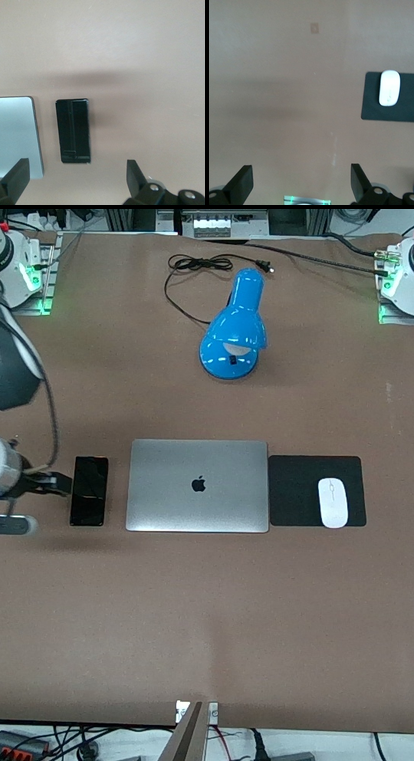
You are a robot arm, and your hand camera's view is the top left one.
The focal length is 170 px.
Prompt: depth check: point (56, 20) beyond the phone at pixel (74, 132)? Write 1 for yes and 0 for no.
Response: 0

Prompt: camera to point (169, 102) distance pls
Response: 36.5 centimeters

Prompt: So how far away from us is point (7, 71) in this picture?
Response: 33.7 centimeters

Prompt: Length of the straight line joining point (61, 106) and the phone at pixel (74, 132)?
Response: 6.6 centimeters

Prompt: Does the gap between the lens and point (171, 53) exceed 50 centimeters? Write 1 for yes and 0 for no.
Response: 0

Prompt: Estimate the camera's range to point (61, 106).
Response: 35.3 centimeters

